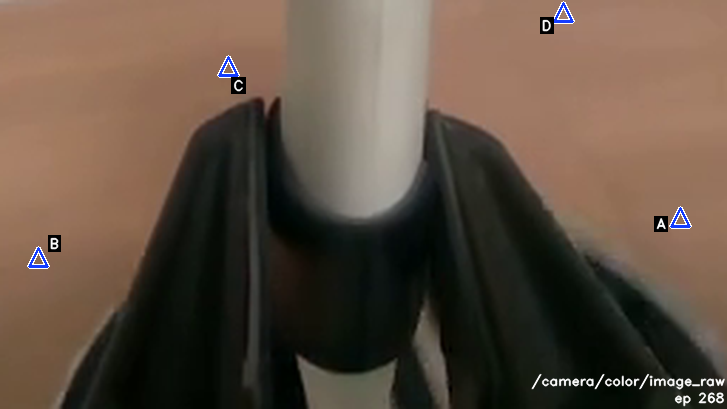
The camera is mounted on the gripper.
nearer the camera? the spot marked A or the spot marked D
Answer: the spot marked A
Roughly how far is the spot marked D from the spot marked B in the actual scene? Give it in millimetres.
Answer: 374 mm
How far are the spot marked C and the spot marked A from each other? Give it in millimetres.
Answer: 286 mm
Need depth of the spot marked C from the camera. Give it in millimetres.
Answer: 594 mm
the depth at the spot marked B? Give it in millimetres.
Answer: 473 mm
